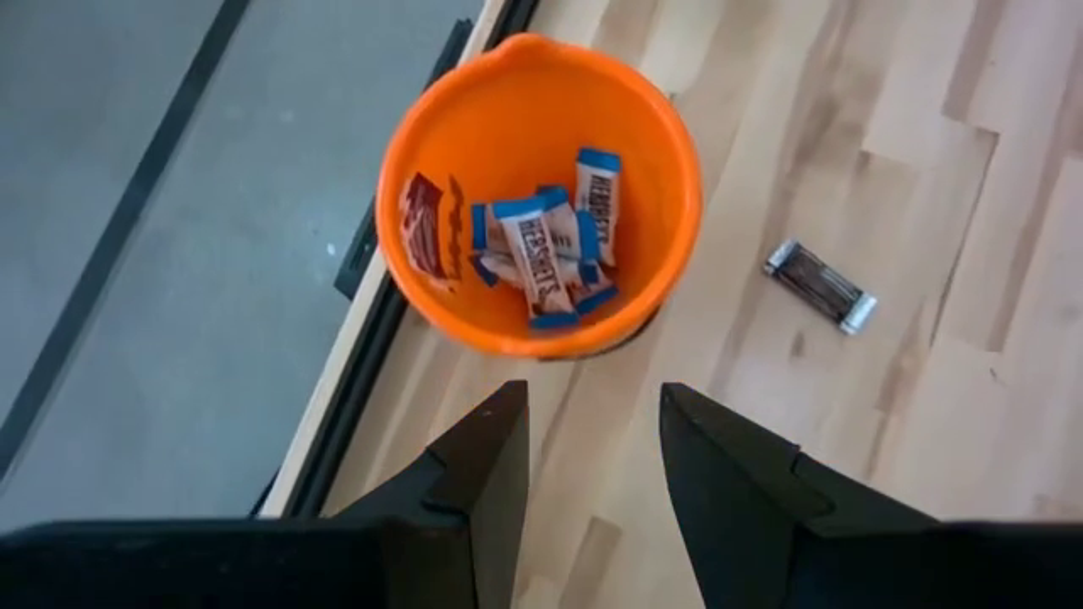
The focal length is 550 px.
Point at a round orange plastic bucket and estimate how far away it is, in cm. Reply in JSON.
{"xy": [544, 98], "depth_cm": 32.6}
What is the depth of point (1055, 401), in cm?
36.7
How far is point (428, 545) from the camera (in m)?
0.044
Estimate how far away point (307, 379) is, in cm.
130.1
